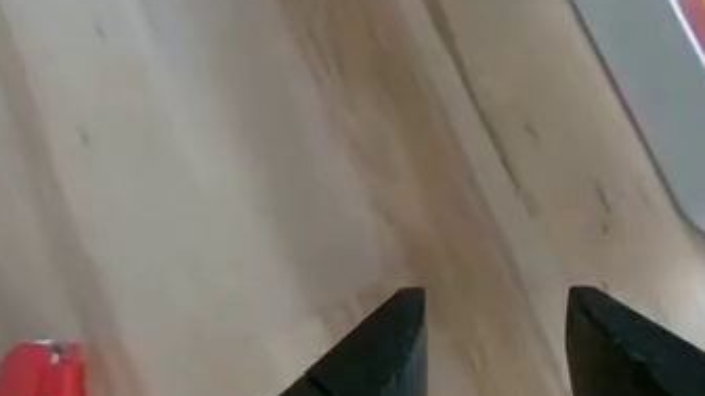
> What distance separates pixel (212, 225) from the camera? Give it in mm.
Roughly 203 mm.
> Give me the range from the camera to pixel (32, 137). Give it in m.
Roughly 0.206 m.
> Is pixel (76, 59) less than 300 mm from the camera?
Yes.
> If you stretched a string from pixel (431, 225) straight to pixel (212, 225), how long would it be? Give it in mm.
Roughly 64 mm.
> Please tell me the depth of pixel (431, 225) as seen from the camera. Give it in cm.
Roughly 20.7 cm.
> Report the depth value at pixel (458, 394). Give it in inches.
Roughly 7.8 in.
